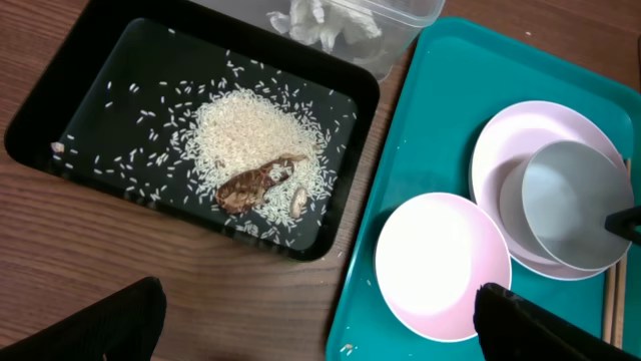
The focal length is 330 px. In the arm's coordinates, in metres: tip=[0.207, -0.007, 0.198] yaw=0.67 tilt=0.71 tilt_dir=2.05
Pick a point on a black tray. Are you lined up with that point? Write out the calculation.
Black tray: pixel (121, 49)
Going straight down, the gripper lands at: (282, 271)
Offset right in the image ≈ -0.164 m
Offset up in the image ≈ 0.205 m
Image right, in the arm's axes = (cos(yaw), sin(yaw)) = (cos(0.67), sin(0.67)) = (0.784, 0.621)
Image up, in the arm's axes = (-sin(yaw), cos(yaw)) = (-0.621, 0.784)
Move = offset right × image right + offset up × image up = -0.164 × (0.784, 0.621) + 0.205 × (-0.621, 0.784) = (-0.256, 0.059) m
Goal = tip + move = (0.207, -0.007) + (-0.256, 0.059) = (-0.049, 0.052) m
Distance to move = √((-0.256)² + 0.059²) = 0.263 m
Lined up (within 0.02 m)? 0.263 ≥ 0.02, so no
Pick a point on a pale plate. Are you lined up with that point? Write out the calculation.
Pale plate: pixel (531, 124)
Going straight down, the gripper lands at: (282, 271)
Offset right in the image ≈ 0.265 m
Offset up in the image ≈ 0.157 m
Image right, in the arm's axes = (cos(yaw), sin(yaw)) = (cos(0.67), sin(0.67)) = (0.784, 0.621)
Image up, in the arm's axes = (-sin(yaw), cos(yaw)) = (-0.621, 0.784)
Move = offset right × image right + offset up × image up = 0.265 × (0.784, 0.621) + 0.157 × (-0.621, 0.784) = (0.110, 0.288) m
Goal = tip + move = (0.207, -0.007) + (0.110, 0.288) = (0.317, 0.281) m
Distance to move = √(0.110² + 0.288²) = 0.308 m
Lined up (within 0.02 m)? 0.308 ≥ 0.02, so no
